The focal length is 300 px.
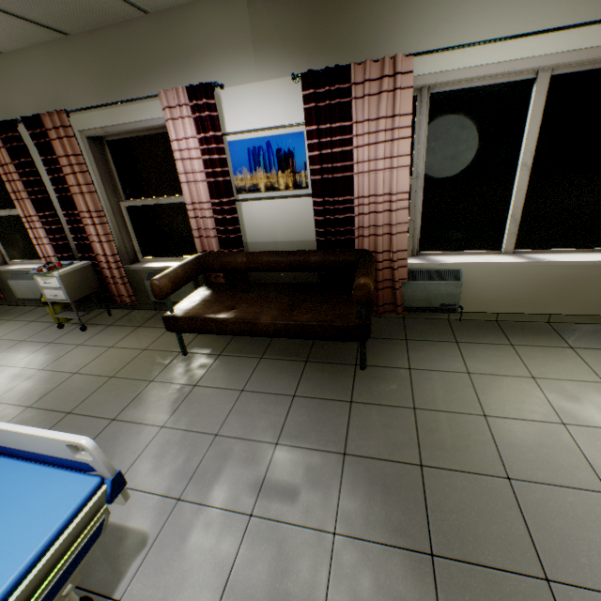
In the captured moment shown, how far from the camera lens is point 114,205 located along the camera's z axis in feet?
13.2

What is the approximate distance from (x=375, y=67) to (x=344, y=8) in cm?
56

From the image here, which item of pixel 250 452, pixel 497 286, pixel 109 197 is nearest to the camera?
pixel 250 452

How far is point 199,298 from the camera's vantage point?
345cm

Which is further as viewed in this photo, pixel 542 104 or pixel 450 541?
pixel 542 104

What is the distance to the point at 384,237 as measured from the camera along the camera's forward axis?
321 cm

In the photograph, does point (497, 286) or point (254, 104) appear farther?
point (497, 286)

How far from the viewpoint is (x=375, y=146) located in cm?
286

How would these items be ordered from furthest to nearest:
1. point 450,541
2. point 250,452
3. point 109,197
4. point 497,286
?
point 109,197 > point 497,286 > point 250,452 > point 450,541

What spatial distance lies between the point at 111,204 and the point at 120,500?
3.71m

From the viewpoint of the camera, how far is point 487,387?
253cm

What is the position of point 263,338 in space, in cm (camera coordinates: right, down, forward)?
(-44, 45, 358)

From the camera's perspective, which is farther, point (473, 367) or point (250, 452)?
point (473, 367)

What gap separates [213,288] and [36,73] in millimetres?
3187

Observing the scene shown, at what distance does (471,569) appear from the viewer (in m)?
1.47

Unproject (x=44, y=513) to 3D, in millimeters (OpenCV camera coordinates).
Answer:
(-1143, 950, 1342)

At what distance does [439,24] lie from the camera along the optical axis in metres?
2.49

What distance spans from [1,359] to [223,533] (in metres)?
3.89

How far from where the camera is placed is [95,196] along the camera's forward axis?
12.6ft

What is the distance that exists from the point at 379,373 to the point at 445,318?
1.31 m

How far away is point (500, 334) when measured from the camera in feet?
10.5

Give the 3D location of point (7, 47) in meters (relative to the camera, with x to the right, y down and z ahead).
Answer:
(-3.21, -2.78, 3.30)

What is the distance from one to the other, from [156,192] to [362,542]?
13.9ft
